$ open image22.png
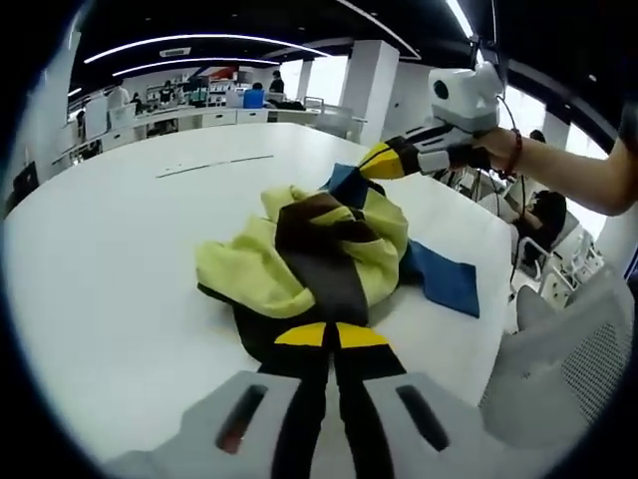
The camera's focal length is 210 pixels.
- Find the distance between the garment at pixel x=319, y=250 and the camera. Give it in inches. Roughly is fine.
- About 6 inches.
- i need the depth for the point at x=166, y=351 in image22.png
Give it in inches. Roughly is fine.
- About 4 inches.
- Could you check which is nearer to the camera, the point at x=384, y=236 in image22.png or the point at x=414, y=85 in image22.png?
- The point at x=384, y=236 in image22.png.
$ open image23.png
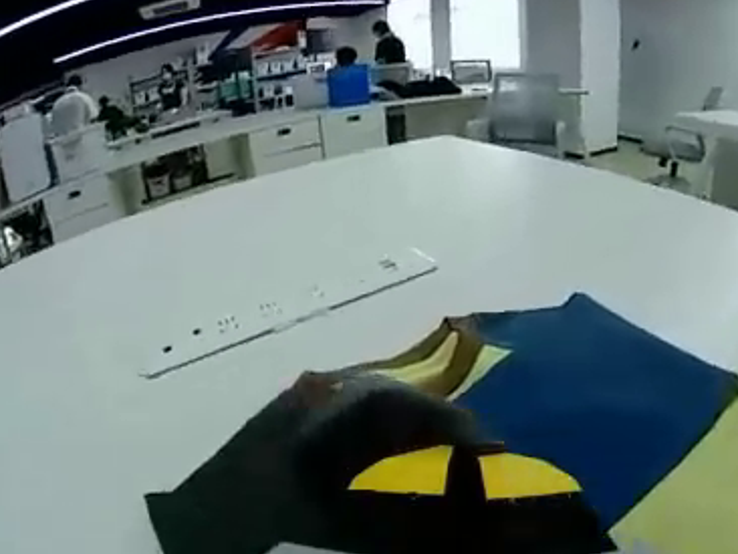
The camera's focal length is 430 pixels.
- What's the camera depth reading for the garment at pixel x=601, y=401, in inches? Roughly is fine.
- About 8 inches.
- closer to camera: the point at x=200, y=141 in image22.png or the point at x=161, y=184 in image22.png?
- The point at x=161, y=184 in image22.png.
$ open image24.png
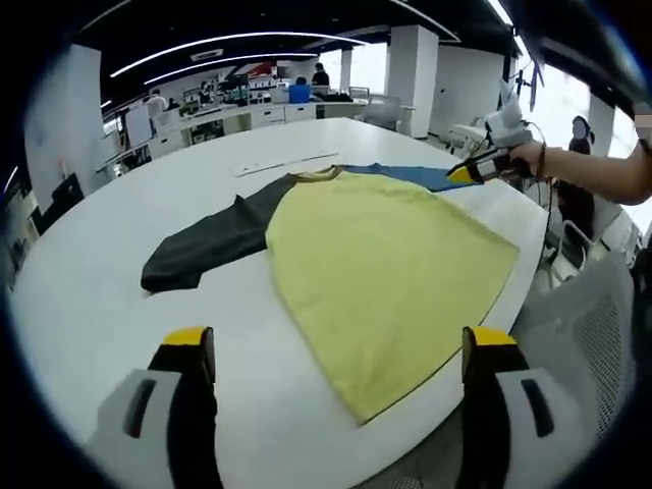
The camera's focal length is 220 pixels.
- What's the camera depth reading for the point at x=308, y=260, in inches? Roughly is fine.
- About 11 inches.
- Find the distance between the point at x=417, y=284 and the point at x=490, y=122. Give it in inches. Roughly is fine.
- About 12 inches.
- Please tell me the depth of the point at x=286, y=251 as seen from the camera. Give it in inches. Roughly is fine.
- About 11 inches.
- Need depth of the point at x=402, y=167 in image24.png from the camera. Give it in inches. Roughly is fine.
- About 20 inches.
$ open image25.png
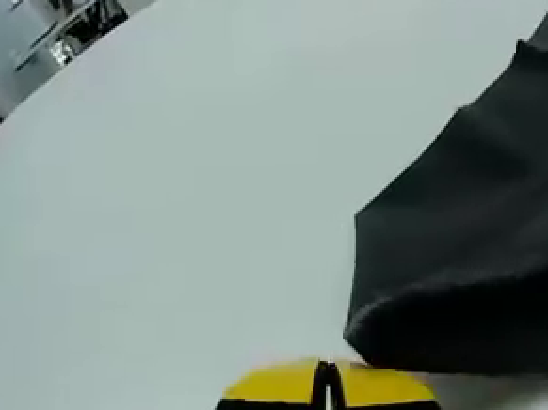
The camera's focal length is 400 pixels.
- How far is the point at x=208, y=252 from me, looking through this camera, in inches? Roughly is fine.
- About 10 inches.
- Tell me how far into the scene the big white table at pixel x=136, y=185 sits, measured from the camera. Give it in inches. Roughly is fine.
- About 13 inches.
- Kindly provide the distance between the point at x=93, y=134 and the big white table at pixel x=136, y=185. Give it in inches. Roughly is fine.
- About 7 inches.
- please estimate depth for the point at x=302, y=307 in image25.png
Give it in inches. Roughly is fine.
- About 8 inches.
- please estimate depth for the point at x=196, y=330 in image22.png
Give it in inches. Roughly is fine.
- About 5 inches.
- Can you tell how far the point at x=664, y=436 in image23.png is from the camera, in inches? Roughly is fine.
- About 7 inches.
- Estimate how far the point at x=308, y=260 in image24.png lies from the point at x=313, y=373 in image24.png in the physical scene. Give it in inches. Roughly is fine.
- About 5 inches.
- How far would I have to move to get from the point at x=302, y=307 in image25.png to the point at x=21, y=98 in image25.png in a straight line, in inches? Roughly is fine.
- About 98 inches.
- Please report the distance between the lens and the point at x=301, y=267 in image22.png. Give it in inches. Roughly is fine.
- About 6 inches.
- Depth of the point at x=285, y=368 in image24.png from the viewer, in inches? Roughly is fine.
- About 7 inches.
